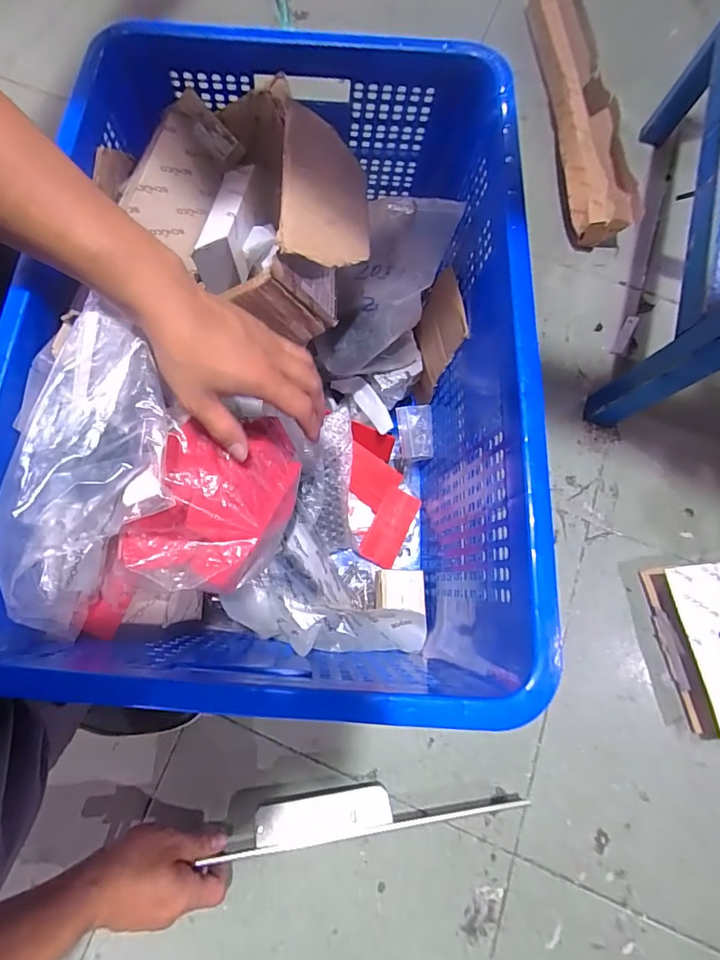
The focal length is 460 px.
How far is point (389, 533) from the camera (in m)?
0.595
